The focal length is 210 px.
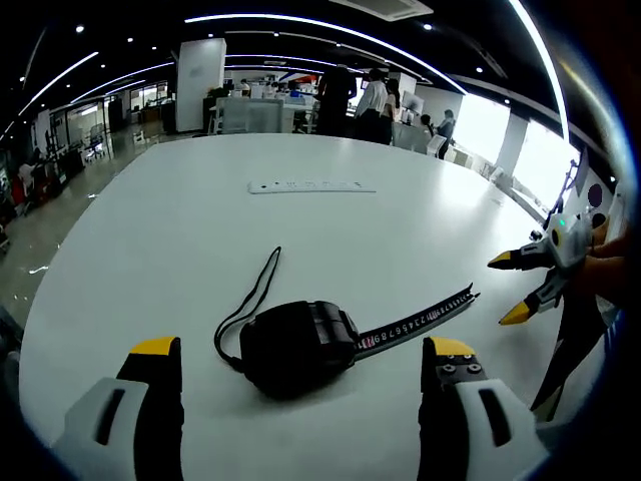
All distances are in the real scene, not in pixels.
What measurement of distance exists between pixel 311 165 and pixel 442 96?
6.779m

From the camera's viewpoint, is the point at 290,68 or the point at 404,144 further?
the point at 290,68

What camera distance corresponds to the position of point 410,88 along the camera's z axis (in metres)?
4.751

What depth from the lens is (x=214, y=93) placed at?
2.419 meters

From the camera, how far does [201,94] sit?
345.4cm

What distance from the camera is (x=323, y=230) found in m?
0.332

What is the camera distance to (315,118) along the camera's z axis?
8.848ft

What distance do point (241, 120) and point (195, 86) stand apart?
3923 millimetres

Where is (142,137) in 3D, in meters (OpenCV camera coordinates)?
(-3.901, -2.445, 3.322)

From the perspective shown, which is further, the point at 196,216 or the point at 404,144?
the point at 404,144

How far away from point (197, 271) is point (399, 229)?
13.33 inches

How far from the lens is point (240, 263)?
0.841 feet

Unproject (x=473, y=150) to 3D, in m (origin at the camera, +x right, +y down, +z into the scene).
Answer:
(4.240, -2.364, 3.844)

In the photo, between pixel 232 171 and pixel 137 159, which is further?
pixel 137 159

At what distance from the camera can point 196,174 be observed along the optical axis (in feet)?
1.461

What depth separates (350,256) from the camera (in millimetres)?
295

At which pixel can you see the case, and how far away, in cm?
(297, 346), 11.0 cm

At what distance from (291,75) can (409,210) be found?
6832mm
